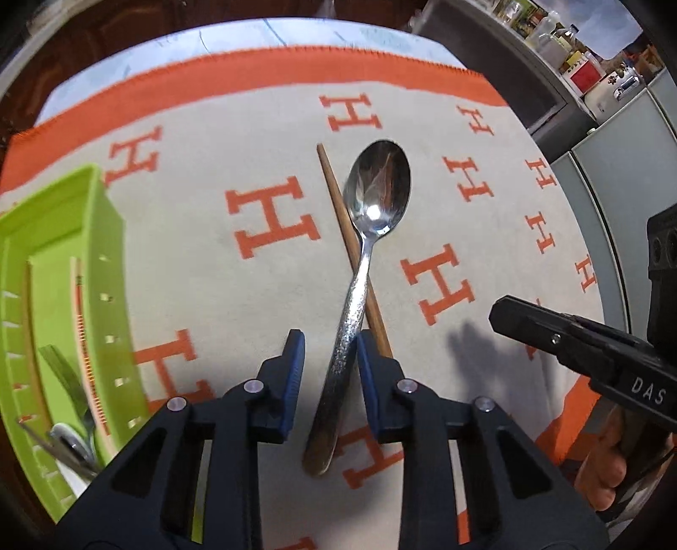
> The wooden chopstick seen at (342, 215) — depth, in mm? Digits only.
152
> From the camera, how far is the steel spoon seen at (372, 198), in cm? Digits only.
14
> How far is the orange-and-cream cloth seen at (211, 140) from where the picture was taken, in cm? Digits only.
15
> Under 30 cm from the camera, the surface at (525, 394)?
Yes.
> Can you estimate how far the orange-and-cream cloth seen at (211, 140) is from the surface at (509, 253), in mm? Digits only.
248
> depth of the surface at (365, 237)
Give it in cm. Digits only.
15
